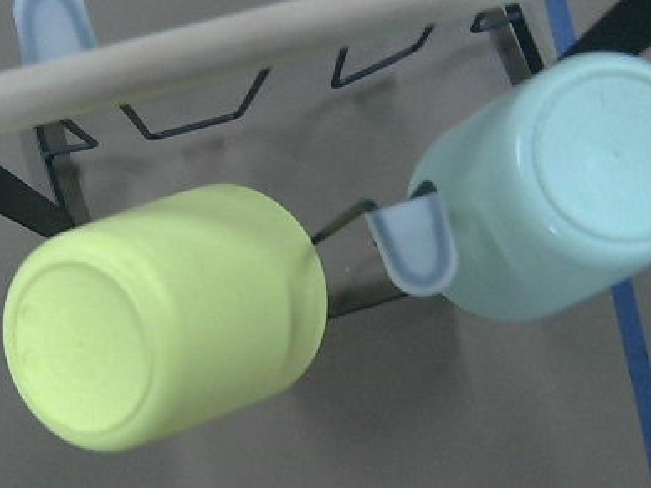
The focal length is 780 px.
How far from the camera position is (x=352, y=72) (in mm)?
380

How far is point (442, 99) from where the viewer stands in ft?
1.25

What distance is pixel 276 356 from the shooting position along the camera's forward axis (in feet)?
0.76

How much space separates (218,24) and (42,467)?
24.7 centimetres

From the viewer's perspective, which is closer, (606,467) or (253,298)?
(253,298)

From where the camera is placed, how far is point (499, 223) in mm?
227

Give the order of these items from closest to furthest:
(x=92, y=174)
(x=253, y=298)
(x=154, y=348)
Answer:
(x=154, y=348) < (x=253, y=298) < (x=92, y=174)

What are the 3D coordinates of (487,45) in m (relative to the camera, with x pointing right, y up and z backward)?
(0.078, 0.096, -0.388)

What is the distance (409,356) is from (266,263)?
0.525 ft

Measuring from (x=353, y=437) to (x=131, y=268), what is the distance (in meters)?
0.20

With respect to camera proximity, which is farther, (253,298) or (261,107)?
(261,107)

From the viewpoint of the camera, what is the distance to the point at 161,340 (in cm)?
19.3

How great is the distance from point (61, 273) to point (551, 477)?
26.7 cm

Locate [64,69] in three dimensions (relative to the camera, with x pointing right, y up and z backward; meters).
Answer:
(-0.063, 0.042, -0.184)

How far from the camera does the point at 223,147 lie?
0.37m

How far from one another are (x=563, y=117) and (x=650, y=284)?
0.654 ft

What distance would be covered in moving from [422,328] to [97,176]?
17.0cm

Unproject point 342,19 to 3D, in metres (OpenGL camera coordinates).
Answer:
(0.004, 0.054, -0.189)

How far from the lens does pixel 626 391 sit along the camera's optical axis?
0.38 metres

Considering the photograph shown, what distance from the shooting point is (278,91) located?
0.38 m

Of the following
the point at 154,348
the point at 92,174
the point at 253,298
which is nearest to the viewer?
the point at 154,348

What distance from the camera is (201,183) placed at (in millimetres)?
366

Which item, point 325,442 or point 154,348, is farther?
point 325,442
